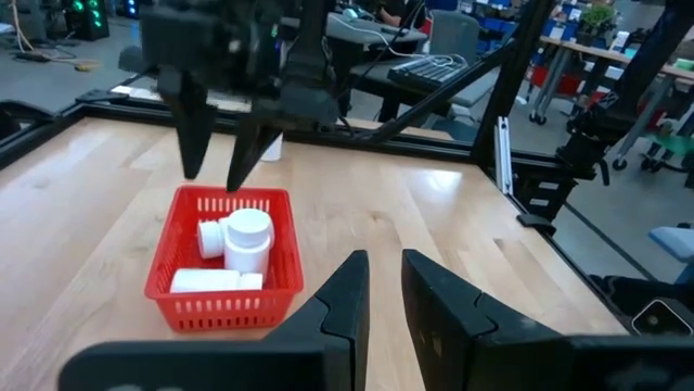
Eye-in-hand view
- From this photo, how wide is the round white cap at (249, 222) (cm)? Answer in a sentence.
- The width across the round white cap at (249, 222) works out to 3.8 centimeters.
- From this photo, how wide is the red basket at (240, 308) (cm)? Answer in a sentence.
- The width across the red basket at (240, 308) works out to 11.5 centimeters.
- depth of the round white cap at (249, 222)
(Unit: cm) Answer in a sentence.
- From the viewpoint of this photo, the round white cap at (249, 222) is 31.2 centimeters away.
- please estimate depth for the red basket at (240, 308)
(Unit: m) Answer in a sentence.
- The estimated depth of the red basket at (240, 308) from the camera is 0.280 meters.
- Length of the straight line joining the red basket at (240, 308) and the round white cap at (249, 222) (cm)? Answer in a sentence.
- The vector from the red basket at (240, 308) to the round white cap at (249, 222) has a length of 7.5 centimeters.
